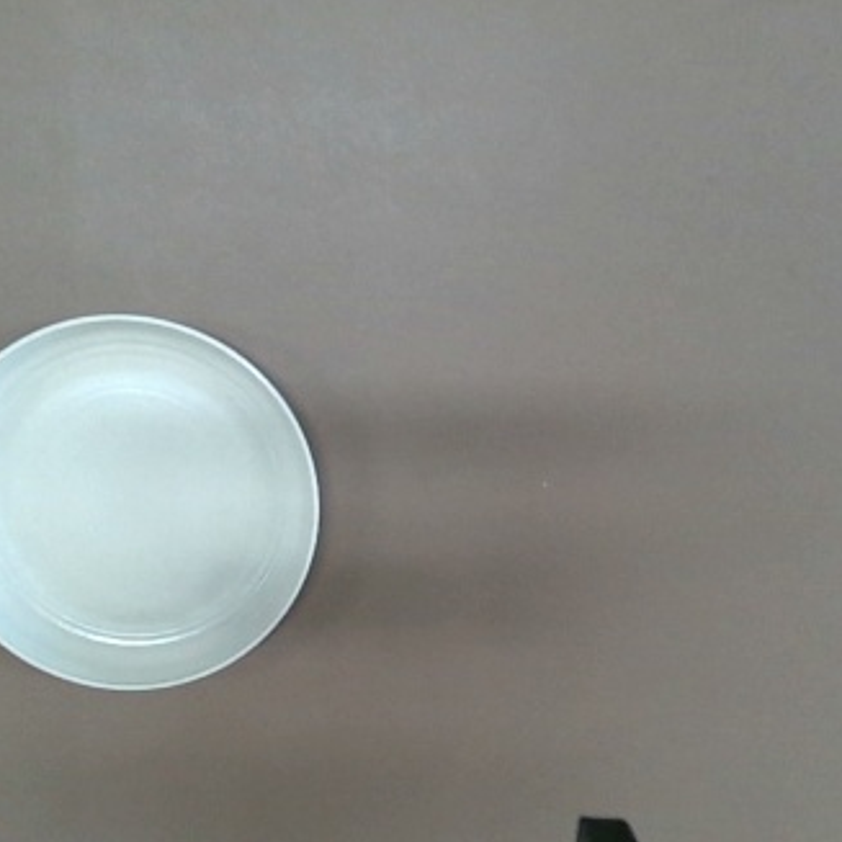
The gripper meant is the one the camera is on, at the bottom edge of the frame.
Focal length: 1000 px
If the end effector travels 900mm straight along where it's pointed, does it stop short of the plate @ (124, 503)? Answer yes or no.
no
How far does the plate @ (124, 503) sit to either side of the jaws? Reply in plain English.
The side-to-side move that centers the gripper on the plate @ (124, 503) is 10.9cm left.
